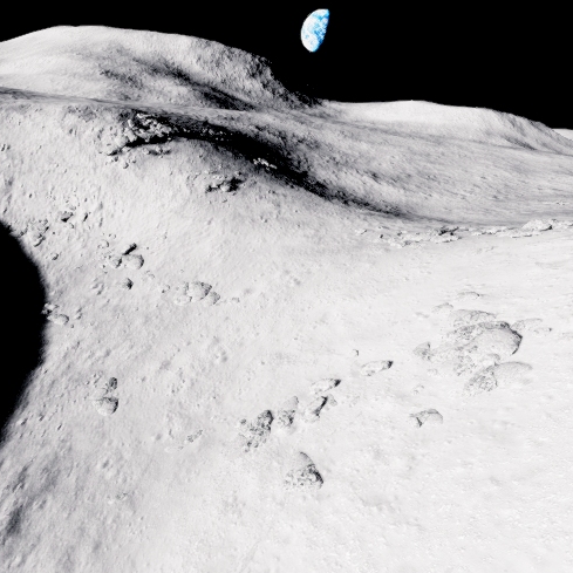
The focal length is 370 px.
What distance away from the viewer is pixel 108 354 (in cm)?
2447

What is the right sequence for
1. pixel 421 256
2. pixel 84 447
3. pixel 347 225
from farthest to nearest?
pixel 347 225, pixel 421 256, pixel 84 447

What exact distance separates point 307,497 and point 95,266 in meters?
30.8

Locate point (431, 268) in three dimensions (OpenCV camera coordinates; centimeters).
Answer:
(841, -102, 2163)

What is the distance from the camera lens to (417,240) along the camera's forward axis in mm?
27135

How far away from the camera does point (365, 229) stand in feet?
110

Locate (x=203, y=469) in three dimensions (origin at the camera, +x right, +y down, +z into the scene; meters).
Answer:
(-3.09, 6.79, 13.87)

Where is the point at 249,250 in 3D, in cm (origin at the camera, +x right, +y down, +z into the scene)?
(-331, -321, 3325)

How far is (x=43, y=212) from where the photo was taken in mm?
39037

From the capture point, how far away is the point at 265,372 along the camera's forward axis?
18697mm

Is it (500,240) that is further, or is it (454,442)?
(500,240)

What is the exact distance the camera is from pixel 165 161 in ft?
148

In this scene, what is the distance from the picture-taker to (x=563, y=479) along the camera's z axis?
299 inches

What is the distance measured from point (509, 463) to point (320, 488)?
202 inches

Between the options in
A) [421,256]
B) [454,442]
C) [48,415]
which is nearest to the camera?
[454,442]

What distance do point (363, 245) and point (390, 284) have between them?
7883mm

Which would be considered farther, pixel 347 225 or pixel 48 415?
pixel 347 225

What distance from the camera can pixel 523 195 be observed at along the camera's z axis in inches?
2152

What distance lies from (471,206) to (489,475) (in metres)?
49.0

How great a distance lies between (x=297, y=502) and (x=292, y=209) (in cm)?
3245

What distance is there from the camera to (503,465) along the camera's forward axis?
8634 millimetres

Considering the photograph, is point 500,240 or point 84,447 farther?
point 500,240

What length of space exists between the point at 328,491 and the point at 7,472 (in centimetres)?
1455
